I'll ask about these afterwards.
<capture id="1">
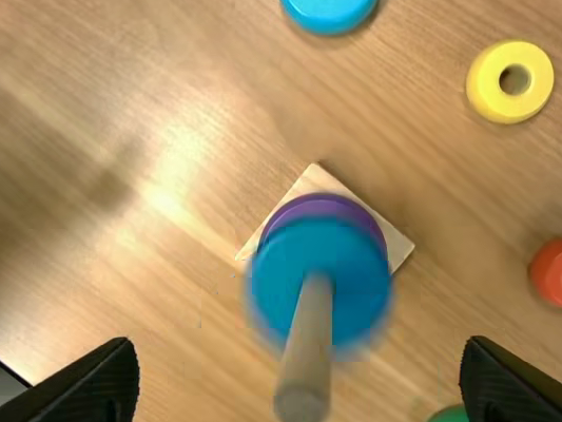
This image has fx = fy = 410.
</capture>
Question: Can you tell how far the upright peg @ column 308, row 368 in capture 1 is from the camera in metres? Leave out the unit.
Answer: 0.102

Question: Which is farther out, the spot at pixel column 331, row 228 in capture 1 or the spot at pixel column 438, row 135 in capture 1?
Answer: spot at pixel column 438, row 135 in capture 1

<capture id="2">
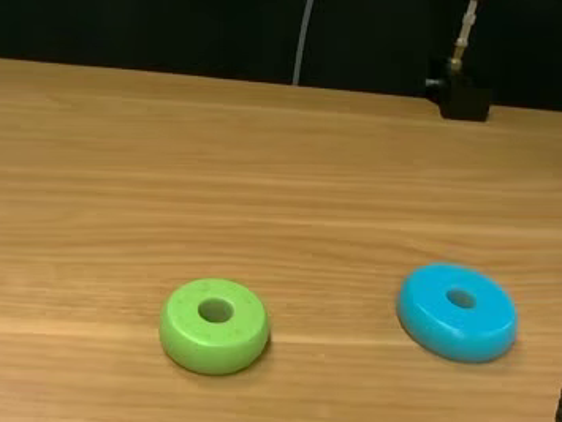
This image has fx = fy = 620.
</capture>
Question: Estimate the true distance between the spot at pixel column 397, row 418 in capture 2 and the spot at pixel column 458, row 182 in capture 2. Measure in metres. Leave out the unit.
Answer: 0.252

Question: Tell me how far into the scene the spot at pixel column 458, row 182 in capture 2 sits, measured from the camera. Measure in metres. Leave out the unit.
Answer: 0.491

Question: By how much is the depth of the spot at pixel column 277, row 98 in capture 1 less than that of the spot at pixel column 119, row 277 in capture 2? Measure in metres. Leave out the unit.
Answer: 0.065

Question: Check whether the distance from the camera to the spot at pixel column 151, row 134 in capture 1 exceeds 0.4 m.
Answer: No.

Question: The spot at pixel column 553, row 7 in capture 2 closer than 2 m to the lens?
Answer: Yes.

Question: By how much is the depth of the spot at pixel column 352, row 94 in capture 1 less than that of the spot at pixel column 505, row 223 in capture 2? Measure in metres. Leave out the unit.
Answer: 0.184

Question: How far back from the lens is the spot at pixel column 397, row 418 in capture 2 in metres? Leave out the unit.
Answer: 0.284

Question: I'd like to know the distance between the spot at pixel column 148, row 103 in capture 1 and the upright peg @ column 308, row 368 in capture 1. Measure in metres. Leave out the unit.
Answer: 0.231

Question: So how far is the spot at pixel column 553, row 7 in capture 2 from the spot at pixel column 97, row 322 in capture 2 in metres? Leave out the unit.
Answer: 0.648

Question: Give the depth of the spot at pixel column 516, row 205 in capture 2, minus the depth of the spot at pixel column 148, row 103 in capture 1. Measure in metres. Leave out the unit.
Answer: 0.196

